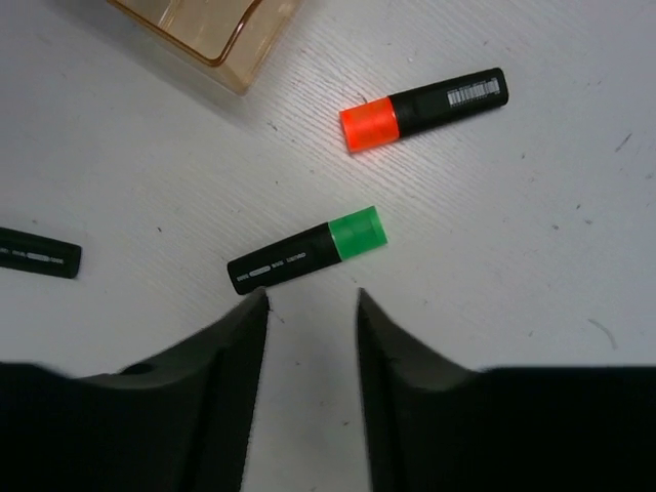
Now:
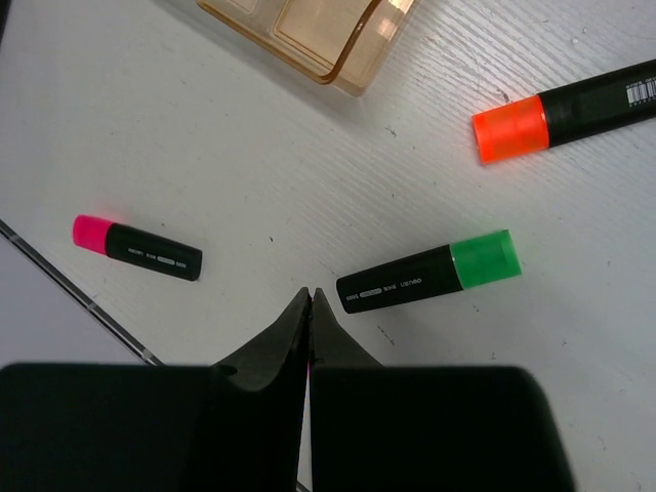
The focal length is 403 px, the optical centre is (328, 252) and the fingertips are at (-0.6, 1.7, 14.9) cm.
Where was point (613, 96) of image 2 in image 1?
[440, 99]
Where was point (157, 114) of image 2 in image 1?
[30, 105]
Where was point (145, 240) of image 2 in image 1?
[11, 237]
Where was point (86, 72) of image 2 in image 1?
out of view
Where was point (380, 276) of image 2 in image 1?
[268, 254]
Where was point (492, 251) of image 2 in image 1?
[363, 225]
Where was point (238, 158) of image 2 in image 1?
[124, 151]
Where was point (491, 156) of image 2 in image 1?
[356, 145]
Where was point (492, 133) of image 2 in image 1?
[356, 126]
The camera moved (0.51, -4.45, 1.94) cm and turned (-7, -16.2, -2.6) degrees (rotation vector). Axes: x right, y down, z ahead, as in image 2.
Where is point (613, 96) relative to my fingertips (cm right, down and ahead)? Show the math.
In image 1: (440, 99)
Lens distortion: small
Corrected for the turn = (440, 99) rotated by (7, 16.2, 2.6) degrees = (599, 22)
Disparity in y = 22 - 96 = -74 px
Pixels from centre = 22 - 252 = -230 px
Depth = (focal length · move down - pixels from centre · move ahead) / disparity = (403 · (-4.45) - (-230) · 1.94) / (-74) = (-1793.35 - (-446.2)) / (-74) = -1347.15 / (-74) = 18.2 cm
Right of the camera ≈ 13.1 cm
Down from the camera ≈ -7.1 cm
Offset = (right, down, depth) - fingertips = (13.1, -7.1, 18.2) - (-0.6, 1.7, 14.9) = (13.7, -8.8, 3.3) cm
If I closed now, would that point be between the fingertips? no
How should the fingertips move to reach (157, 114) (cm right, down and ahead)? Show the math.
In image 1: (30, 105)
Lens distortion: small
Corrected for the turn = (30, 105) rotated by (7, 16.2, 2.6) degrees = (176, 63)
Disparity in y = 63 - 114 = -51 px
Pixels from centre = 63 - 252 = -189 px
Depth = (focal length · move down - pixels from centre · move ahead) / disparity = (403 · (-4.45) - (-189) · 1.94) / (-51) = (-1793.35 - (-366.66)) / (-51) = -1426.69 / (-51) = 28.0 cm
Right of the camera = (x - centre x) · depth / focal length = (157 - 328) · 28.0 / 403 = -11.9 cm
Down from the camera = (y - centre y) · depth / focal length = (114 - 252) · 28.0 / 403 = -9.6 cm
Offset = (right, down, depth) - fingertips = (-11.9, -9.6, 28.0) - (-0.6, 1.7, 14.9) = (-11.3, -11.3, 13.1) cm
If I closed now, would that point be between the fingertips? no
